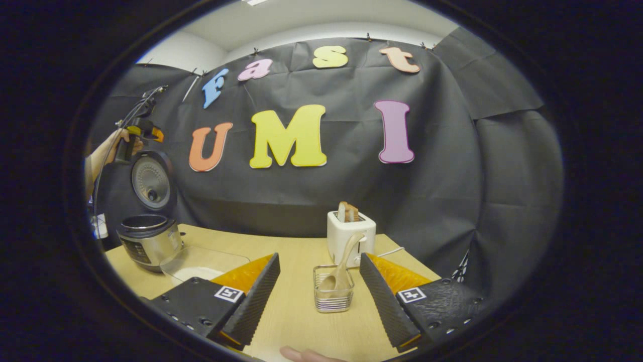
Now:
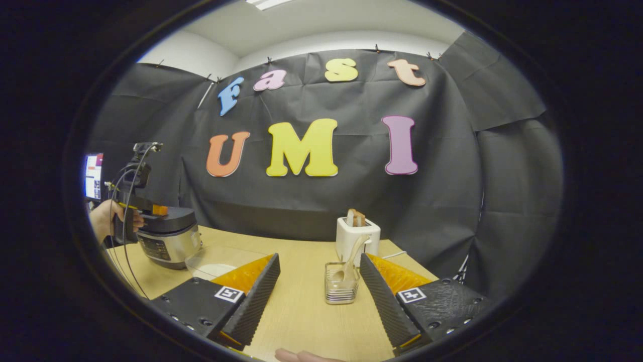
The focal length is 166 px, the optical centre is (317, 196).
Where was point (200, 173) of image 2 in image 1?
[183, 169]
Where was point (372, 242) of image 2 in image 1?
[367, 239]
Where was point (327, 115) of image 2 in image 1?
[315, 102]
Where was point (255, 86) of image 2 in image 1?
[239, 76]
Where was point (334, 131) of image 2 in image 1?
[322, 117]
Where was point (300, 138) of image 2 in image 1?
[285, 125]
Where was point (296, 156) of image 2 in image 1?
[280, 145]
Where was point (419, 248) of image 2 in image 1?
[417, 243]
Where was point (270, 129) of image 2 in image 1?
[253, 118]
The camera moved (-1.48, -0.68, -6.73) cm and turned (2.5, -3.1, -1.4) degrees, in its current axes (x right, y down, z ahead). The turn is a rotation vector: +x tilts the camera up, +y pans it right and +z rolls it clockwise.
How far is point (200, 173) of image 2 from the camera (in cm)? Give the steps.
In image 1: (183, 169)
Lens distortion: too large to triangulate
Depth ≈ 87.1 cm
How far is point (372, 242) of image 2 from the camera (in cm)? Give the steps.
In image 1: (367, 239)
Lens distortion: too large to triangulate
Depth ≈ 49.5 cm
